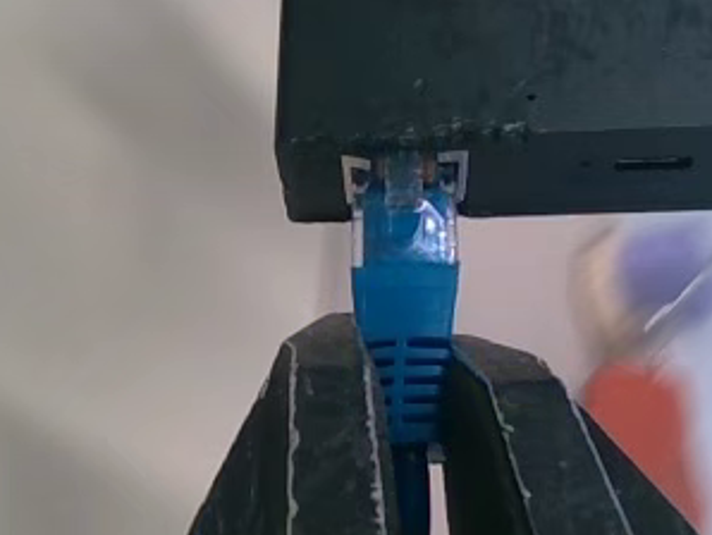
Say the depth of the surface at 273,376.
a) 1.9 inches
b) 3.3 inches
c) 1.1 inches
b
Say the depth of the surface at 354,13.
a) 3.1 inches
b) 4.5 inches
b
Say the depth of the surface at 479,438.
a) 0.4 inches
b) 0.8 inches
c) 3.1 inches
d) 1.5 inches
c
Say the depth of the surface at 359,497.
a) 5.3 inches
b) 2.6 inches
b
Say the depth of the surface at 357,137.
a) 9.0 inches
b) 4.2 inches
b
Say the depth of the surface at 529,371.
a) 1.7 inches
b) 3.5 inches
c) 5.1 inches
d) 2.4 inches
b
